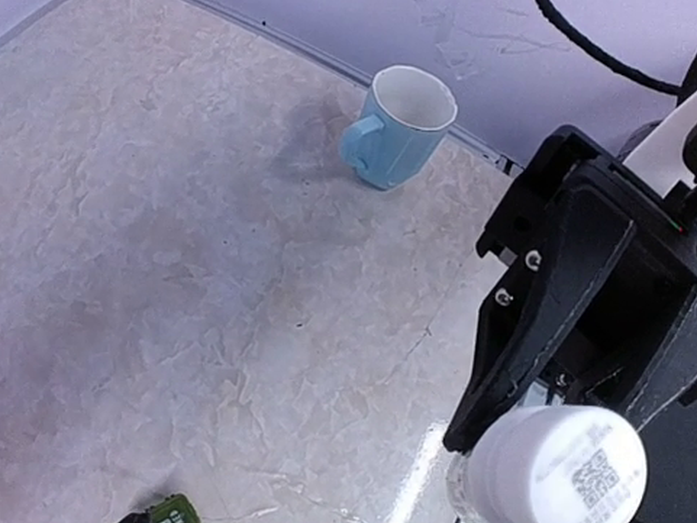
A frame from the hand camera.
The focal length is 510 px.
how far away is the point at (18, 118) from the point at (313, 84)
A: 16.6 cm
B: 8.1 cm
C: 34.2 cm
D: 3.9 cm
C: 34.2 cm
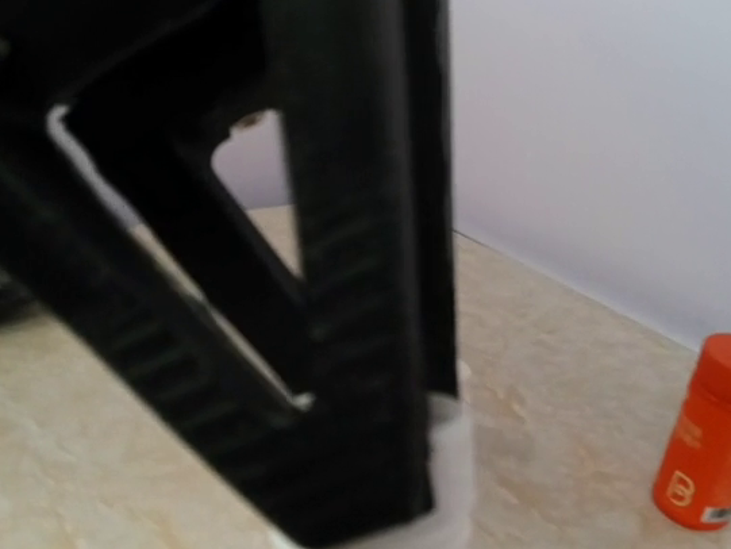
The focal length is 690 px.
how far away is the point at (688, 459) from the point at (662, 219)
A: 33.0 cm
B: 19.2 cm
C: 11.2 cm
A: 33.0 cm
